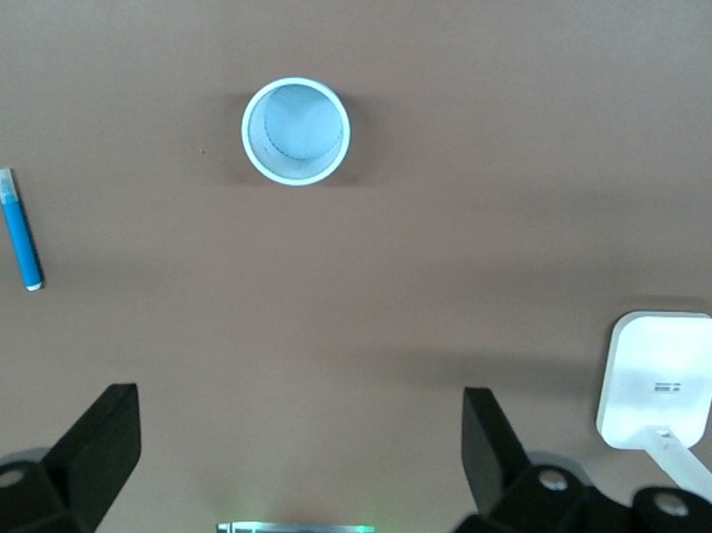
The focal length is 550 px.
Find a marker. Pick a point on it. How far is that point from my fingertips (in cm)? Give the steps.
Where the fingertips would meet: pixel (307, 400), depth ≈ 16.4 cm
Marker: pixel (23, 247), depth ≈ 57.5 cm
Ahead = object depth - fingertip depth = 57.5 - 16.4 = 41.1 cm
Right of the fingertips ≈ -32.7 cm
Down from the fingertips ≈ -1.0 cm
Straight-line distance = √(ahead² + right² + down²) = √(41.1² + (-32.7)² + (-1.0)²) = 52.5 cm
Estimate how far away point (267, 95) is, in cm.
48.5
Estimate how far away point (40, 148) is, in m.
0.559
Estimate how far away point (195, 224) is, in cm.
57.9
